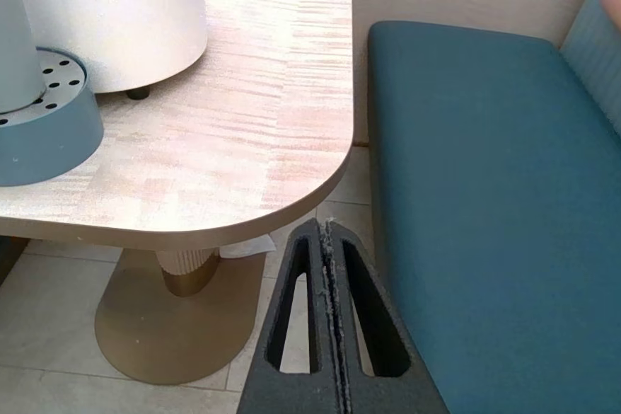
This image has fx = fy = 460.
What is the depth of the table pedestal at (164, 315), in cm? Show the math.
Physical size: about 38.6 cm
Edges: (97, 310), (254, 322)
Size in the image = sqrt((254 - 97)^2 + (322 - 310)^2) = 157 px
Distance = focal length * physical size / size in the image = 460 * 38.6 / 157 = 113.1 cm
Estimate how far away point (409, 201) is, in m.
0.77
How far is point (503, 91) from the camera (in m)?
1.00
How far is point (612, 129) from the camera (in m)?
0.93
